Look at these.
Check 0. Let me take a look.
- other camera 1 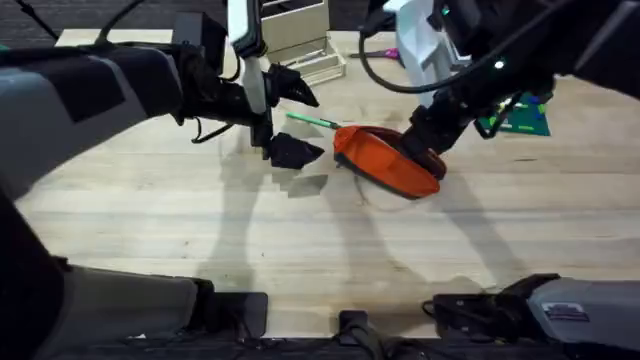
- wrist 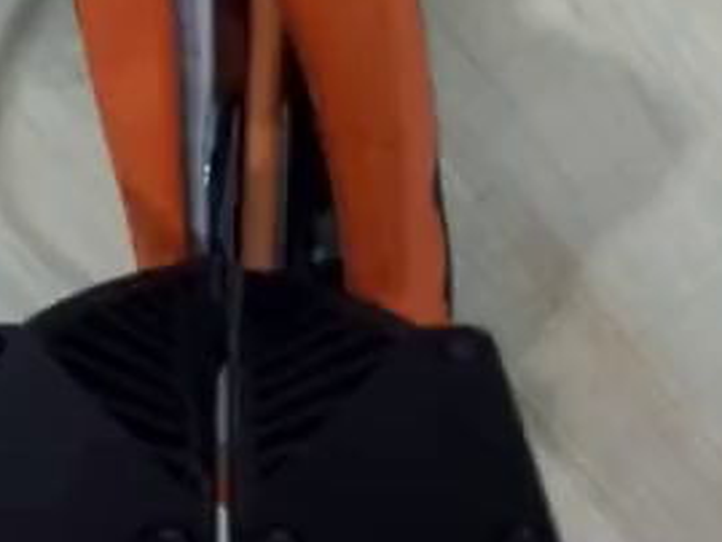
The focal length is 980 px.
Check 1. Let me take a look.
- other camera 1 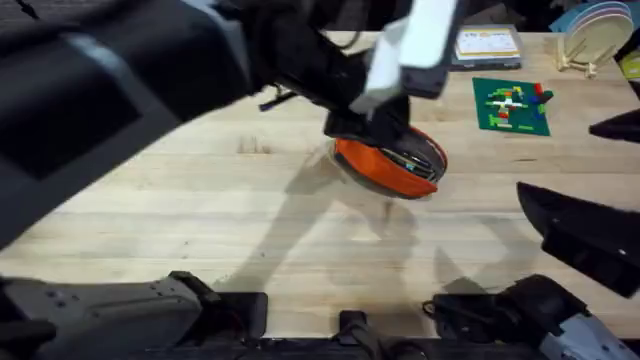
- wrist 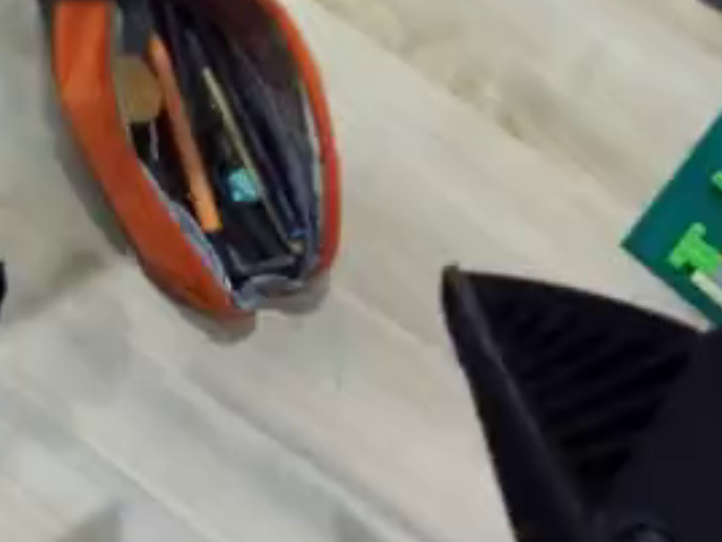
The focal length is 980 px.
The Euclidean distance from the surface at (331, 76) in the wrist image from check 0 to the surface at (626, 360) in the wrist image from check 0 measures 16.9 cm.
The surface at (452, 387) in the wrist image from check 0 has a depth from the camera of 15.1 cm.
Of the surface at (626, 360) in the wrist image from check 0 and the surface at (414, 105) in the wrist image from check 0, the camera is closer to the surface at (414, 105) in the wrist image from check 0.
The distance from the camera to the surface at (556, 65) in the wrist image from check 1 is 61.2 cm.
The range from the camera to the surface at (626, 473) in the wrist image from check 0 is 36.4 cm.
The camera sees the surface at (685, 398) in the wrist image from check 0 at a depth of 35.3 cm.
